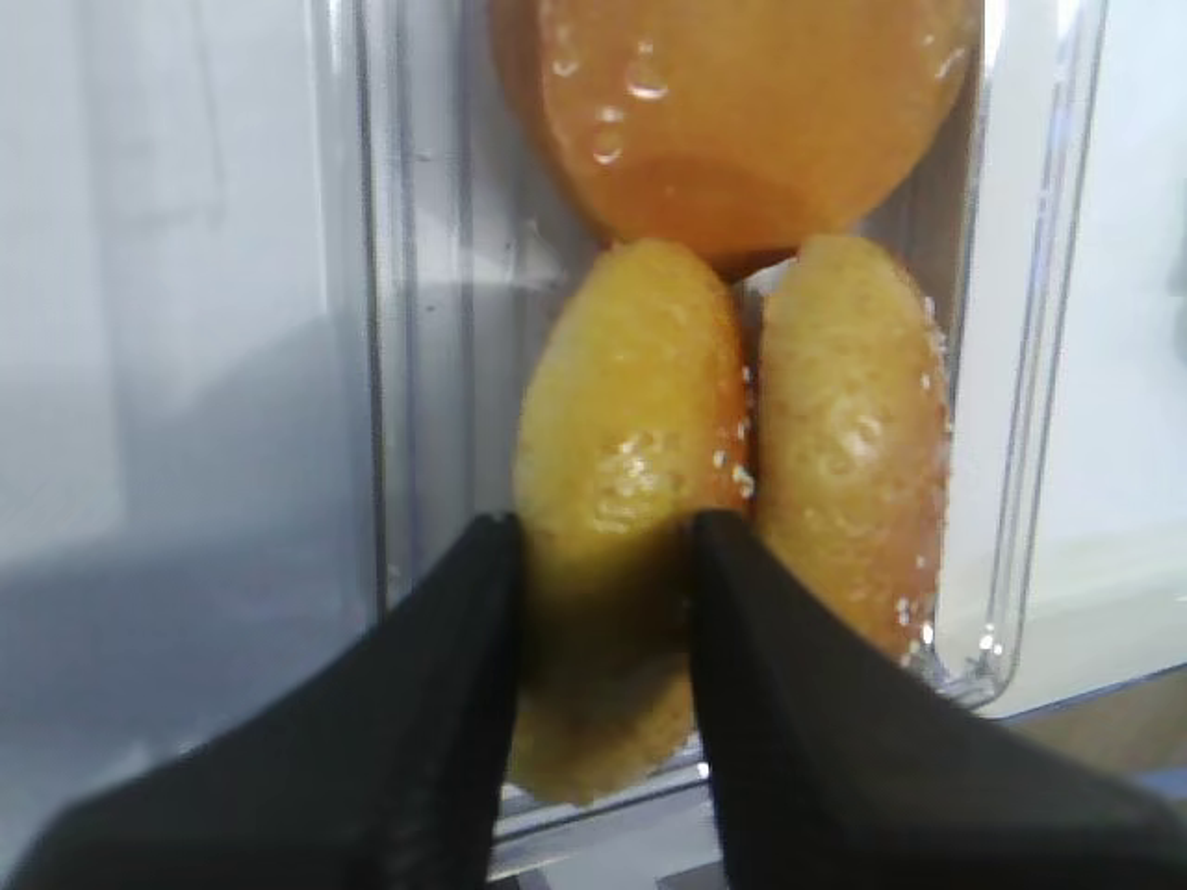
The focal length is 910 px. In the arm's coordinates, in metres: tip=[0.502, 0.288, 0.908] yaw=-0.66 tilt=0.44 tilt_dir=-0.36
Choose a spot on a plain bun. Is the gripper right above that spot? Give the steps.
Plain bun: pixel (733, 112)
Going straight down, the gripper lands at: (604, 612)
Gap right in the picture ~ 0.046 m
Gap up in the picture ~ 0.068 m
Picture right, in the arm's axes = (cos(yaw), sin(yaw)) = (cos(-0.66), sin(-0.66)) = (0.790, -0.613)
Picture up, in the arm's axes = (-sin(yaw), cos(yaw)) = (0.613, 0.790)
Move = gap right * picture right + gap up * picture up = 0.046 * (0.790, -0.613) + 0.068 * (0.613, 0.790) = (0.078, 0.026) m
Goal = tip + move = (0.502, 0.288) + (0.078, 0.026) = (0.580, 0.314) m
Distance to move = sqrt(0.078**2 + 0.026**2) = 0.082 m
Lined up (within 0.02 m)? 0.082 >= 0.02, so no
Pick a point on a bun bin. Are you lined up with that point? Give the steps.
Bun bin: pixel (381, 371)
Going straight down, the gripper lands at: (604, 612)
Gap right in the picture ~ -0.013 m
Gap up in the picture ~ 0.019 m
Picture right, in the arm's axes = (cos(yaw), sin(yaw)) = (cos(-0.66), sin(-0.66)) = (0.790, -0.613)
Picture up, in the arm's axes = (-sin(yaw), cos(yaw)) = (0.613, 0.790)
Move = gap right * picture right + gap up * picture up = -0.013 * (0.790, -0.613) + 0.019 * (0.613, 0.790) = (0.001, 0.023) m
Goal = tip + move = (0.502, 0.288) + (0.001, 0.023) = (0.503, 0.311) m
Distance to move = sqrt(0.001**2 + 0.023**2) = 0.023 m
Lined up (within 0.02 m)? 0.023 >= 0.02, so no
